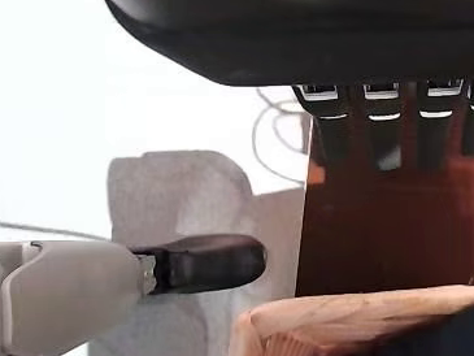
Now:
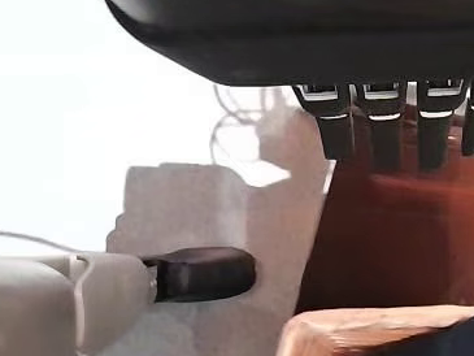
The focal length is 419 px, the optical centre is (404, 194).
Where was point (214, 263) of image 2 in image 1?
[219, 251]
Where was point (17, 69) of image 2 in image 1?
[7, 54]
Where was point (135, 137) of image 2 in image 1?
[132, 121]
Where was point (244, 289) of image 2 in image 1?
[254, 277]
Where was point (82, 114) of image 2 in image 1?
[76, 99]
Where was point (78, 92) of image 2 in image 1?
[71, 76]
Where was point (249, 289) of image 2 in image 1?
[259, 277]
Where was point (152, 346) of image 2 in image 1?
[161, 339]
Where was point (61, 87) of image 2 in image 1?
[53, 71]
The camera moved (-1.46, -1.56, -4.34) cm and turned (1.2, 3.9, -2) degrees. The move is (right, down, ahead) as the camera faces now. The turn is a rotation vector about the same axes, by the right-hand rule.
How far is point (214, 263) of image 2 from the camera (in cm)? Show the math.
Match in image 1: (219, 251)
Lens distortion: small
Corrected for the turn = (219, 251) rotated by (-1.2, -3.9, 2) degrees = (181, 255)
Disparity in x = 181 - 214 = -33 px
Pixels from centre = 181 - 404 = -223 px
Depth = (focal length · move right - pixels from centre · move ahead) / disparity = (419 · (-1.46) - (-223) · (-4.34)) / (-33) = (-611.74 - 967.82) / (-33) = -1579.56 / (-33) = 47.9 cm
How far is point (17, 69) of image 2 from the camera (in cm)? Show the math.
Match in image 1: (7, 54)
Lens distortion: small
Corrected for the turn = (7, 54) rotated by (-1.2, -3.9, 2) degrees = (-42, 39)
Disparity in x = -42 - 17 = -59 px
Pixels from centre = -42 - 404 = -446 px
Depth = (focal length · move right - pixels from centre · move ahead) / disparity = (419 · (-1.46) - (-446) · (-4.34)) / (-59) = (-611.74 - 1935.64) / (-59) = -2547.38 / (-59) = 43.2 cm
